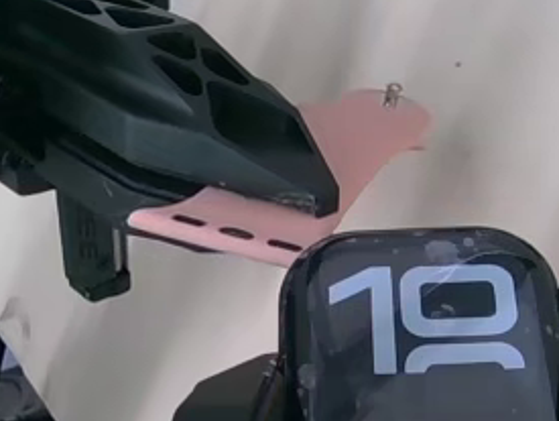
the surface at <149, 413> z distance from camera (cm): 30.5
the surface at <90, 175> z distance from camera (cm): 13.4
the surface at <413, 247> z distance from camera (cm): 10.1
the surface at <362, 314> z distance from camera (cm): 9.5
